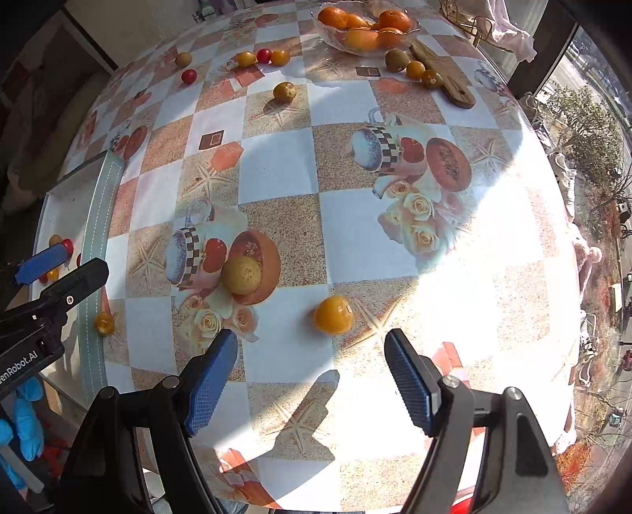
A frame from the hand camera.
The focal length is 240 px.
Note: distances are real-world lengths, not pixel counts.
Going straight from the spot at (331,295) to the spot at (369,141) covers 126 mm.
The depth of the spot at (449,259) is 152 mm.
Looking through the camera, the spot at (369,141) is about 173 mm away.
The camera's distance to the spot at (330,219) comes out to 168 mm.
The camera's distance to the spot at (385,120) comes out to 175 mm.
